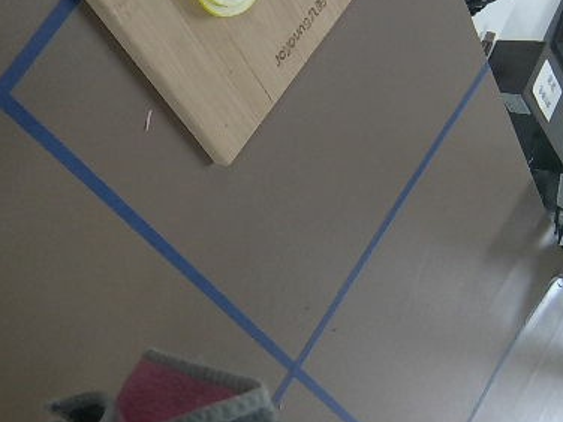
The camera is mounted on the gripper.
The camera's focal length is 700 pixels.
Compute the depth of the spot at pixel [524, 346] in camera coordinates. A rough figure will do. 41in
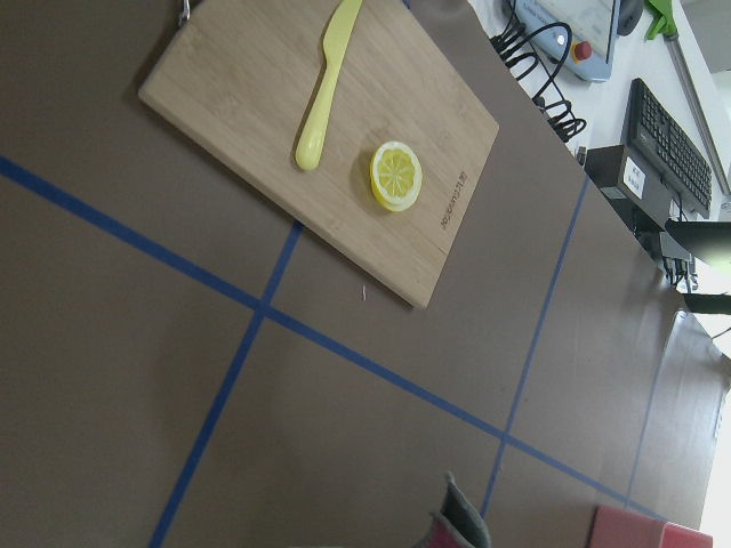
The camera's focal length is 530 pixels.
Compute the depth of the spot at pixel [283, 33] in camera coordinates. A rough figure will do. 17in
